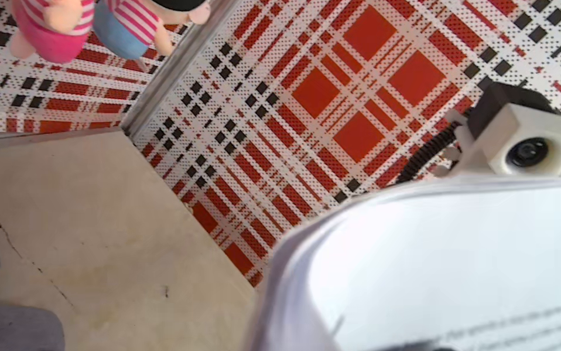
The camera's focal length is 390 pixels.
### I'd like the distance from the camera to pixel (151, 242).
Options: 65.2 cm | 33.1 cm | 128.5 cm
65.2 cm

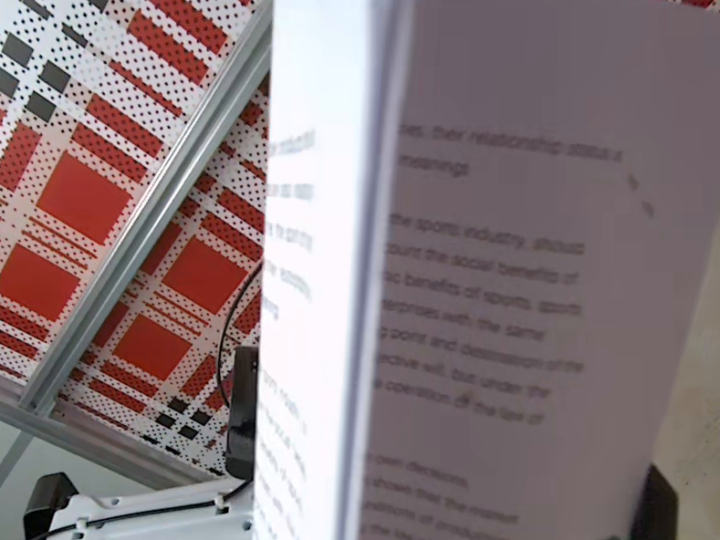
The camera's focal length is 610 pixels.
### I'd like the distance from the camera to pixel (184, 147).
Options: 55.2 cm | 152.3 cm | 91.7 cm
55.2 cm

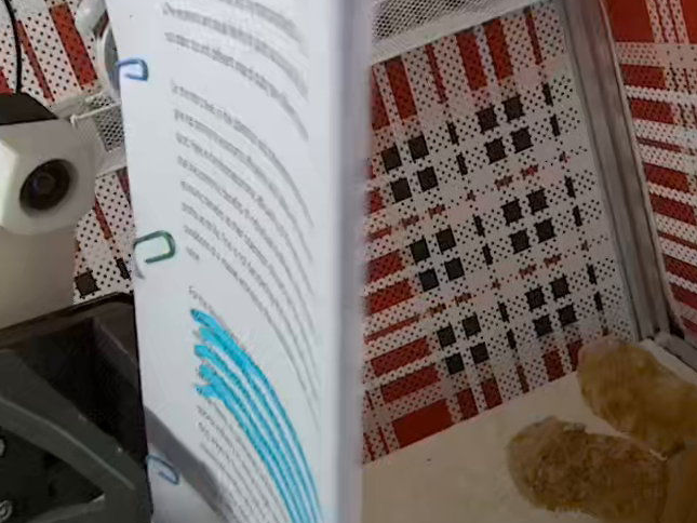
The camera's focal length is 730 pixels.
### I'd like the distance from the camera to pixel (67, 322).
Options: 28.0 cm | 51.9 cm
28.0 cm

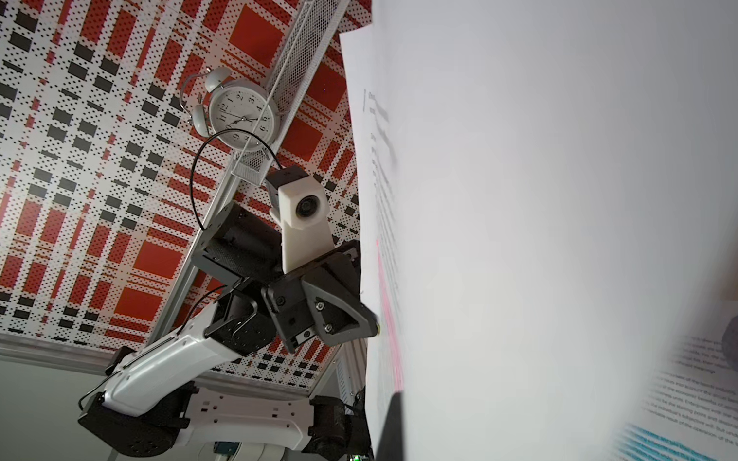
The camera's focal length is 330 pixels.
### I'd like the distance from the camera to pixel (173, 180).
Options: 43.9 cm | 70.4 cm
70.4 cm

